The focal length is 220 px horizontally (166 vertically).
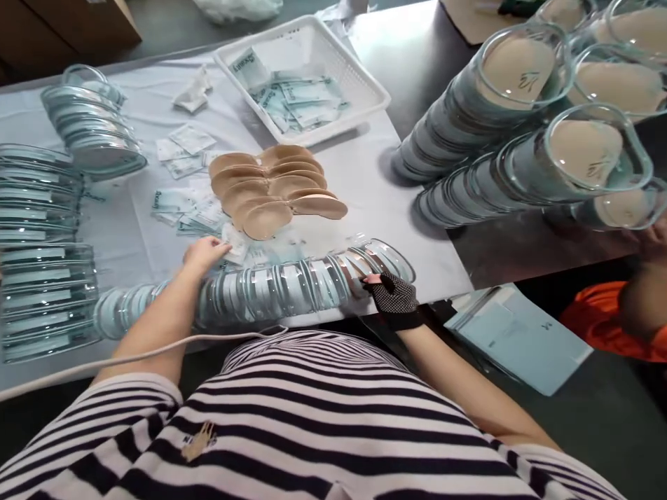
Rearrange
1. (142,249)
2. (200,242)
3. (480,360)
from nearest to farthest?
1. (200,242)
2. (142,249)
3. (480,360)

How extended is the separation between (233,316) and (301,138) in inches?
23.41

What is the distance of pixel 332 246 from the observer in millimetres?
612

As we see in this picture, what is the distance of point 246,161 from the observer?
1.739ft

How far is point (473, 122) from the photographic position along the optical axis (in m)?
0.416

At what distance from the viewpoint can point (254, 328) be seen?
56.5 cm

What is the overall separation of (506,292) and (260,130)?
90.9 cm

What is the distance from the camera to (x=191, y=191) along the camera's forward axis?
0.568 m

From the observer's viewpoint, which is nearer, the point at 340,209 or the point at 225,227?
the point at 225,227

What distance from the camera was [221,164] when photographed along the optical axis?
0.523 m

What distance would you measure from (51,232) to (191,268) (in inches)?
19.96

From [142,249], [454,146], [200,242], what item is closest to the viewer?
[200,242]

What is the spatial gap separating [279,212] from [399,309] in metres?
0.394

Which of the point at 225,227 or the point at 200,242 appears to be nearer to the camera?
the point at 200,242

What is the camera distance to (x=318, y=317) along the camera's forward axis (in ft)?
1.975

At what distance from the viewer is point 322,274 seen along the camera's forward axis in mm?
479

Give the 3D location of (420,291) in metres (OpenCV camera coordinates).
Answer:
(0.247, 0.157, 0.698)

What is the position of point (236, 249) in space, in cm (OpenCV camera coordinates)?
(-24.1, -0.3, 51.5)

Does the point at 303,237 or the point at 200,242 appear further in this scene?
the point at 303,237

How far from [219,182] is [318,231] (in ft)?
0.999

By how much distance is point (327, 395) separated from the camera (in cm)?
19.5

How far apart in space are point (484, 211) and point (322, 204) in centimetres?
34.7

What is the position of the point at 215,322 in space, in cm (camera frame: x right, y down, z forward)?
(-25.7, 21.1, 45.2)
